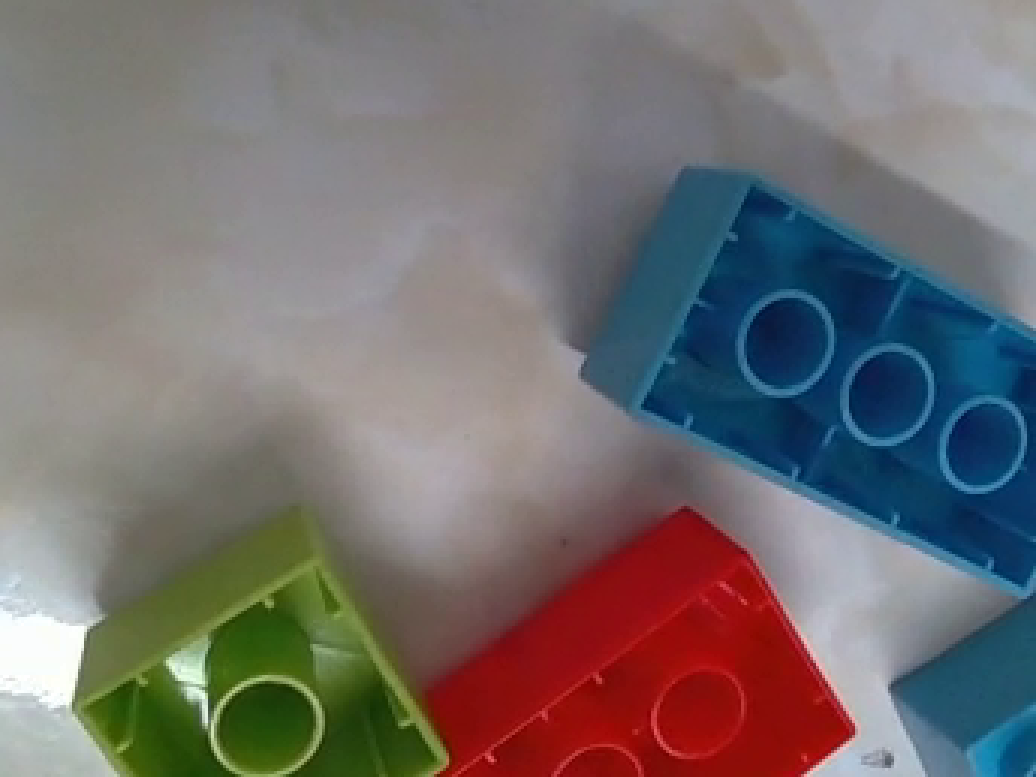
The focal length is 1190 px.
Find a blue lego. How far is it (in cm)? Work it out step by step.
Position in the image: (772, 335)
Edges: (799, 493), (914, 267)
Size in pixels = √((914 − 799)² + (493 − 267)²) = 254 px
True size ≈ 3.2 cm
Depth = focal length × true size ÷ size in pixels = 1190 × 3.2 ÷ 254 = 15.0 cm
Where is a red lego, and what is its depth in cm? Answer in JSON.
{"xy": [645, 712], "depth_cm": 14.8}
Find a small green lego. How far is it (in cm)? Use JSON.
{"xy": [242, 697], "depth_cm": 14.4}
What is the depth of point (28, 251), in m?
0.143
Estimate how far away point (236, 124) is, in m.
0.146
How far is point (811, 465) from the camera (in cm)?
15.0
